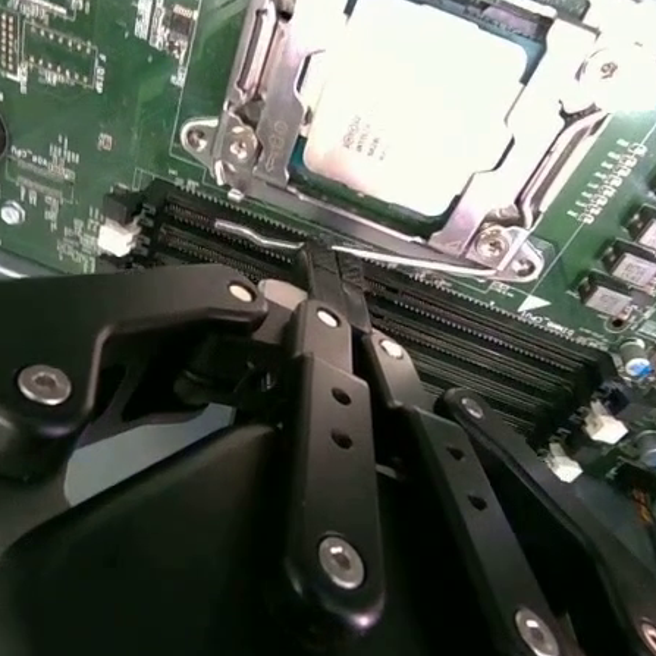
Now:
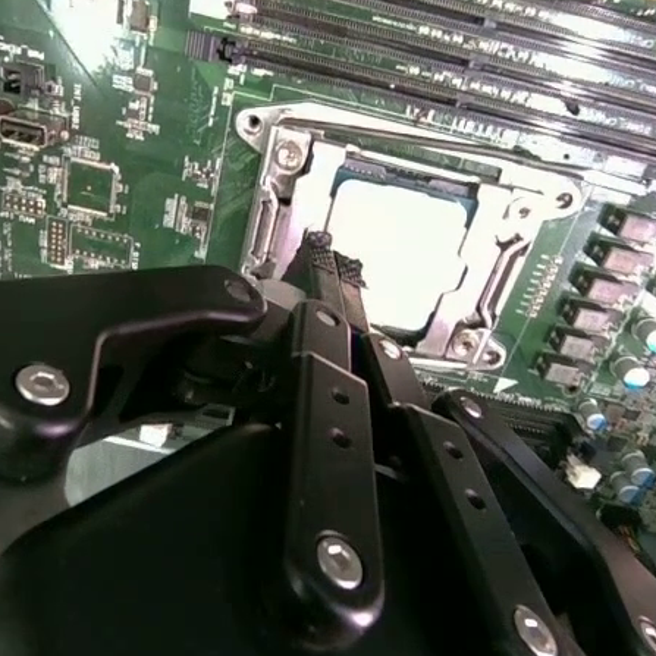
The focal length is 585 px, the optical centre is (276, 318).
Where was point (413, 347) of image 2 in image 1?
[425, 238]
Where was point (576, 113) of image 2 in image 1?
out of view
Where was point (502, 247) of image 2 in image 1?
[567, 119]
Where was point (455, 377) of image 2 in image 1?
[473, 285]
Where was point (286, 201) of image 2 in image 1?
[287, 15]
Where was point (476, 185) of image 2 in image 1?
[548, 22]
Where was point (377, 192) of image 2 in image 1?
[410, 14]
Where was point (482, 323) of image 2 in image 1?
[519, 221]
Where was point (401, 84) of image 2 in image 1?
out of view
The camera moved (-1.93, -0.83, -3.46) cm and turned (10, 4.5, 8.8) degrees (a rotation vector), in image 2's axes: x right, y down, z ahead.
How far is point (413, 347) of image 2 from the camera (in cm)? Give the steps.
Match in image 1: (425, 238)
Lens distortion: small
With the camera's turn undone = (425, 238) rotated by (-10, -4.5, -8.8) degrees = (370, 323)
Parallax in x = 370 - 413 = -43 px
Pixels from centre = 370 - 276 = 94 px
Depth = (focal length * move right - pixels from centre * move ahead) / parallax = (585 * (-1.93) - 94 * (-3.46)) / (-43) = (-1129.05 - (-325.24)) / (-43) = -803.81 / (-43) = 18.7 cm
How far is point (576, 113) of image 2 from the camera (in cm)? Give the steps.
Match in image 1: out of view, so can't triangulate
Depth by eye ~ 15.7 cm
